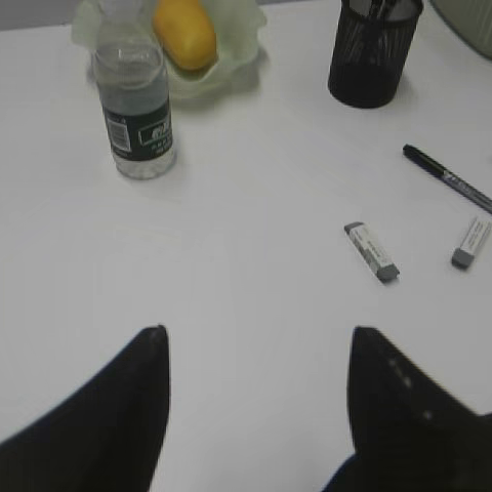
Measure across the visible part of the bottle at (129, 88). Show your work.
Actual size ≈ 5.5 cm
Endpoints: (99, 94), (166, 81)
Size in pixels = sqrt((166 - 99)^2 + (94 - 81)^2) = 68 px
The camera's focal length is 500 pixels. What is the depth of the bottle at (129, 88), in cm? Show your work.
Distance from the camera = focal length * actual size / size in pixels = 500 * 5.5 / 68 = 40.4 cm
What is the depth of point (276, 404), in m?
0.347
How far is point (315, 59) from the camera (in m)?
0.611
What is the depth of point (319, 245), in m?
0.436
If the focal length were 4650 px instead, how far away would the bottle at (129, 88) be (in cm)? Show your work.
Distance from the camera = focal length * actual size / size in pixels = 4650 * 5.5 / 68 = 376.1 cm
